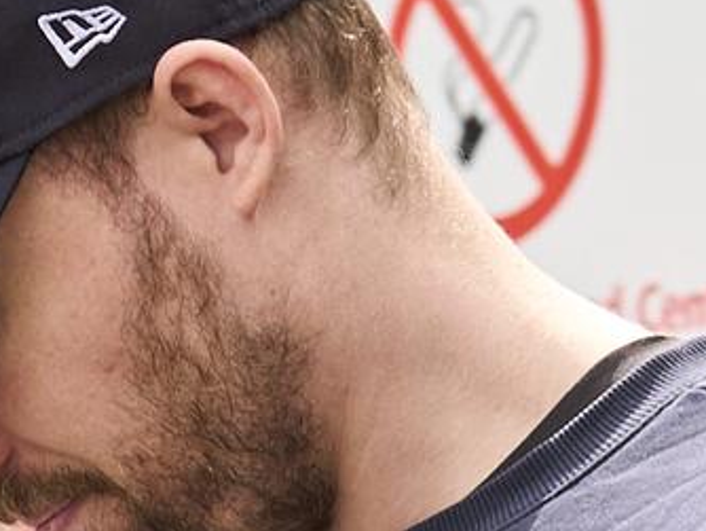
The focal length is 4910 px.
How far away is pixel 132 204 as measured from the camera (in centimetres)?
263

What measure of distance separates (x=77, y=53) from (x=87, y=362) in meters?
0.17

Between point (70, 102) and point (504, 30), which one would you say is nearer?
point (70, 102)

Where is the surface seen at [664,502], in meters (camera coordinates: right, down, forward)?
(0.15, 0.12, 2.41)

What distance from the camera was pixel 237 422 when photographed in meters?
2.63

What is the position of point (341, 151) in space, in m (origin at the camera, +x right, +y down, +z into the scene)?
(-0.01, -0.06, 2.69)

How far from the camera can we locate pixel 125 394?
104 inches

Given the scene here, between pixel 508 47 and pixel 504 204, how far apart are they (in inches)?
6.3

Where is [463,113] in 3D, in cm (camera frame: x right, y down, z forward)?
(10, -14, 465)

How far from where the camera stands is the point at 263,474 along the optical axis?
8.69ft

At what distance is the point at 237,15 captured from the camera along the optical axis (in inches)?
105

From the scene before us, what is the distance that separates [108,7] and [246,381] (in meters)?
0.21

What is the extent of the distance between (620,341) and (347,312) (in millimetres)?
150

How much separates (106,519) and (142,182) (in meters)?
0.19

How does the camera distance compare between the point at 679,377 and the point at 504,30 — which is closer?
the point at 679,377

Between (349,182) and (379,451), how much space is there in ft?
0.49

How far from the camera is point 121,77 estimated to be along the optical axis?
2639mm

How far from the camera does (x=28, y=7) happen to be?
2655mm

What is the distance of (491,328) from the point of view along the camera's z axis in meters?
2.60

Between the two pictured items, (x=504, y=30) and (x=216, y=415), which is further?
(x=504, y=30)

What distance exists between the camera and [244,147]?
263 cm
